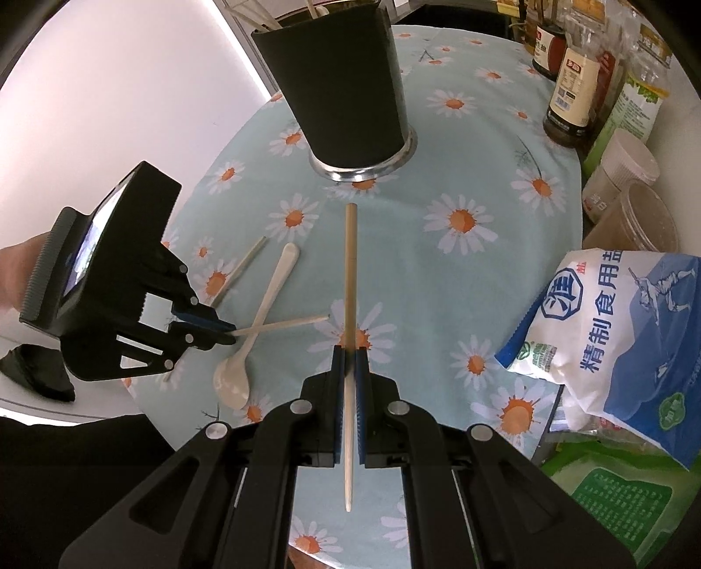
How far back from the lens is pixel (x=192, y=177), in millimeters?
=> 1257
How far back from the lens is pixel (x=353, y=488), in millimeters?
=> 160
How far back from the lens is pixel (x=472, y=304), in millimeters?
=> 183
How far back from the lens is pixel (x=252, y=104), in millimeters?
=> 1341
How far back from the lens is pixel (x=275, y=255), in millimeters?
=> 242
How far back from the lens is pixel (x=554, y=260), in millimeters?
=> 172
